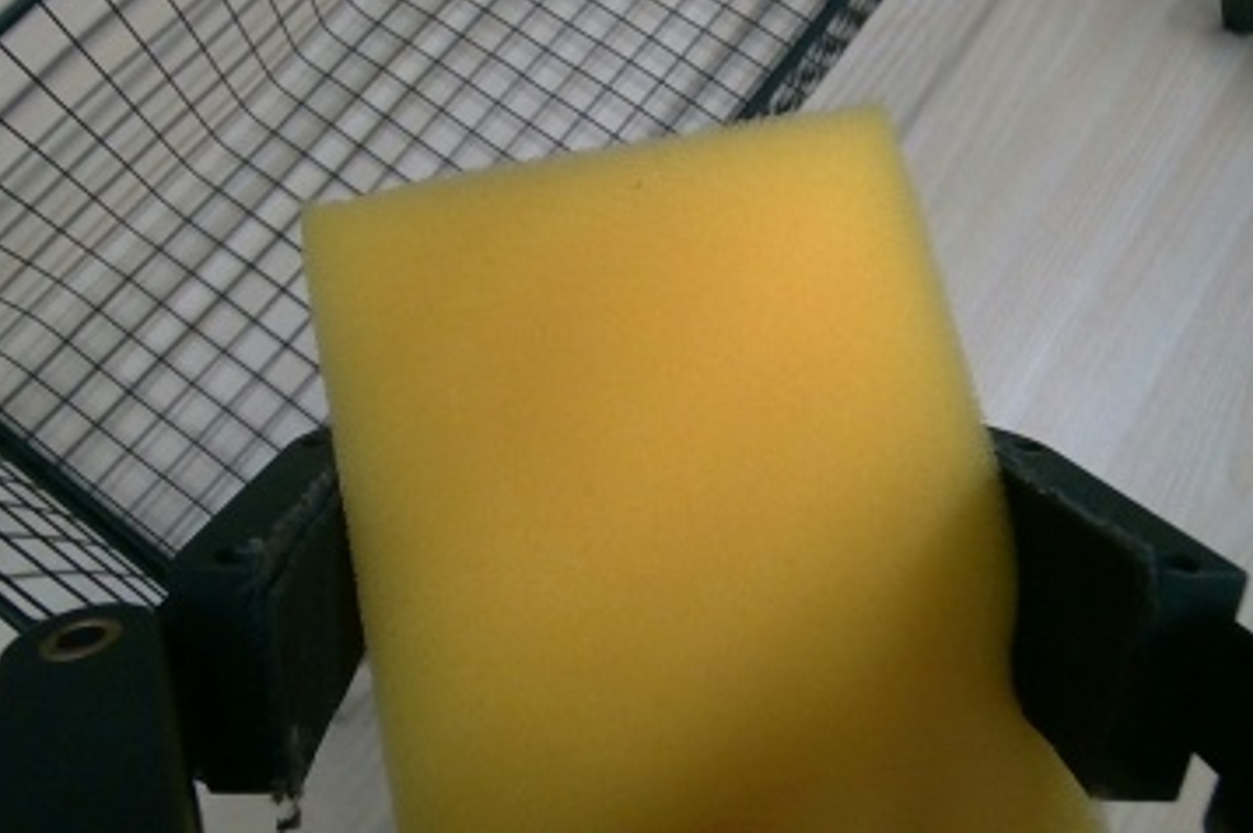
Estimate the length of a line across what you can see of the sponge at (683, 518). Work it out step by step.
Real size ≈ 6.8 cm
Edge pixels: (358, 575), (992, 465)
Apparent size = √((992 - 358)² + (575 - 465)²) = 643 px
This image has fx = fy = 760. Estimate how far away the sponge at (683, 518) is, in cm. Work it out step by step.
Distance = focal length · real size / apparent size = 760 · 6.8 / 643 = 8.0 cm
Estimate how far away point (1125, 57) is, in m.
0.267
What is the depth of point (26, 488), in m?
0.214
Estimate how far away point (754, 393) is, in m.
0.079
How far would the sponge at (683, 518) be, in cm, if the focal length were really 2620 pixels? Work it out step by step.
Distance = focal length · real size / apparent size = 2620 · 6.8 / 643 = 27.7 cm
